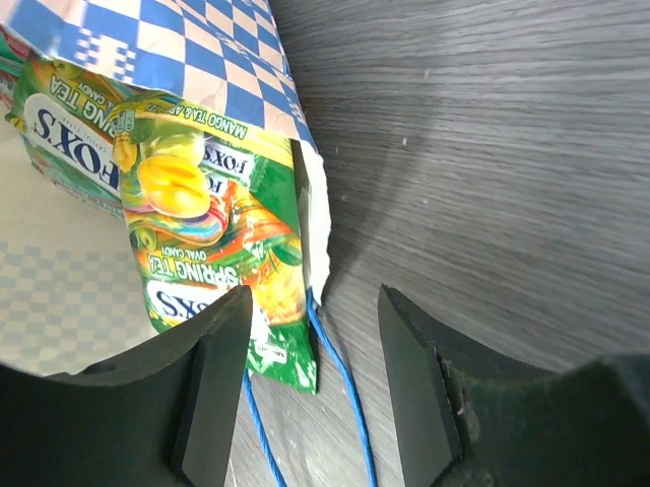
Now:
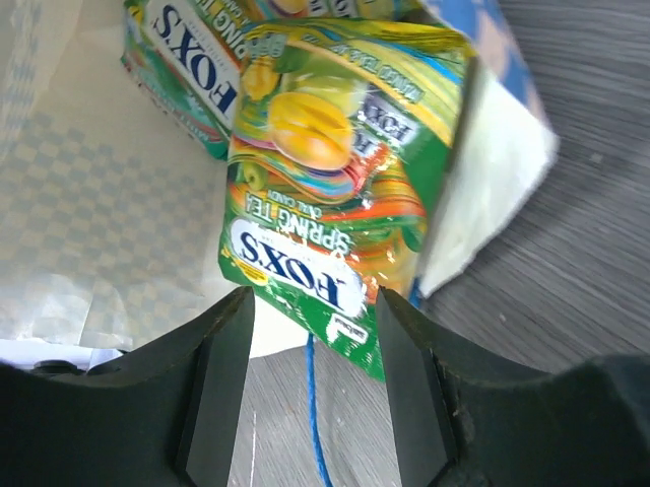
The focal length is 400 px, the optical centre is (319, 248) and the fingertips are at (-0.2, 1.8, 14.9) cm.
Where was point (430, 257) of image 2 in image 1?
[311, 266]
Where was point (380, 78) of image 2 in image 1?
[211, 126]
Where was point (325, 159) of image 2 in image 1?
[192, 207]
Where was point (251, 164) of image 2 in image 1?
[143, 229]
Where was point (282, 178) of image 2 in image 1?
[167, 233]
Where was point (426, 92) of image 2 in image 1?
[247, 127]
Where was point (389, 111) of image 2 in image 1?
[226, 151]
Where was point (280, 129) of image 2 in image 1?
[152, 191]
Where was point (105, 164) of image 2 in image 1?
[34, 264]
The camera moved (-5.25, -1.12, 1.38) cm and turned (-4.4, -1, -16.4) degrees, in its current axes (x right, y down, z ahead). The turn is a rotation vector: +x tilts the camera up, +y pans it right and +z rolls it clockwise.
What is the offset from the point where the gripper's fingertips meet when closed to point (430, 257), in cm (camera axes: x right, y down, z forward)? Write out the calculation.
Same point in image 1: (311, 266)
Lens distortion: small
Corrected for the turn = (311, 266) rotated by (4.4, 1, 16.4) degrees = (318, 234)
Disparity in x = 318 - 430 = -112 px
Pixels from centre = 318 - 319 = -1 px
Depth = (focal length · move right - pixels from centre · move ahead) / disparity = (400 · (-5.25) - (-1) · 1.38) / (-112) = (-2100 - (-1.38)) / (-112) = -2098.62 / (-112) = 18.7 cm
Right of the camera = (x - centre x) · depth / focal length = (430 - 319) · 18.7 / 400 = 5.2 cm
Down from the camera = (y - centre y) · depth / focal length = (257 - 248) · 18.7 / 400 = 0.4 cm
From the fingertips = (right, down, depth) - fingertips = (5.2, 0.4, 18.7) - (-0.2, 1.8, 14.9) = (5.4, -1.4, 3.8) cm
Between the fingers? no
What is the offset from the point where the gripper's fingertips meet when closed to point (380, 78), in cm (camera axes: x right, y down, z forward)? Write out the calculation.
Same point in image 1: (211, 126)
Lens distortion: small
Corrected for the turn = (211, 126) rotated by (4.4, 1, 16.4) degrees = (259, 67)
Disparity in x = 259 - 380 = -121 px
Pixels from centre = 259 - 319 = -60 px
Depth = (focal length · move right - pixels from centre · move ahead) / disparity = (400 · (-5.25) - (-60) · 1.38) / (-121) = (-2100 - (-82.8)) / (-121) = -2017.2 / (-121) = 16.7 cm
Right of the camera = (x - centre x) · depth / focal length = (380 - 319) · 16.7 / 400 = 2.5 cm
Down from the camera = (y - centre y) · depth / focal length = (78 - 248) · 16.7 / 400 = -7.1 cm
From the fingertips = (right, down, depth) - fingertips = (2.5, -7.1, 16.7) - (-0.2, 1.8, 14.9) = (2.7, -8.9, 1.8) cm
Between the fingers? no
